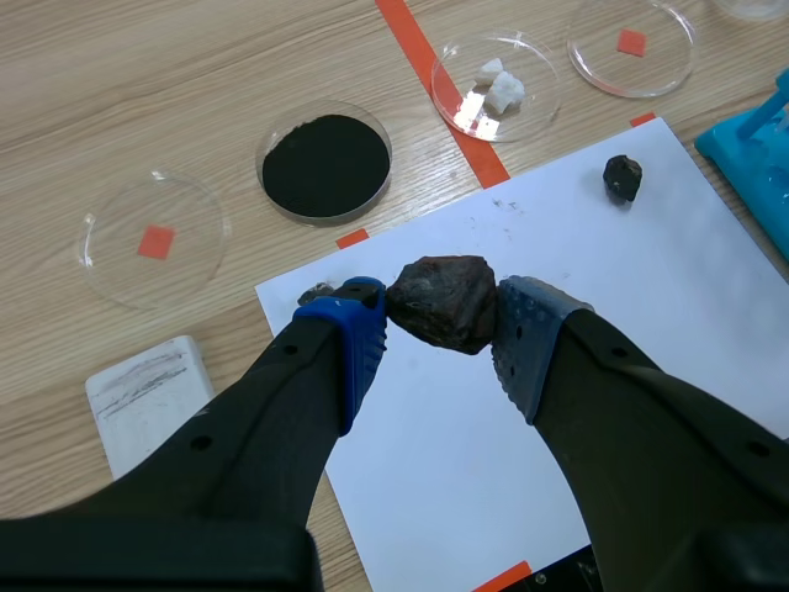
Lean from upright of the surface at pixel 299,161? 88 deg
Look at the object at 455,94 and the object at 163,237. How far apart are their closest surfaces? 16.1 centimeters
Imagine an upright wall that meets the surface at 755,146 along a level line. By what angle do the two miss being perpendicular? 7 deg
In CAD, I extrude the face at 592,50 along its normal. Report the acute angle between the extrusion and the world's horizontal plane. 89 deg
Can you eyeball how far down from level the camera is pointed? 71 deg
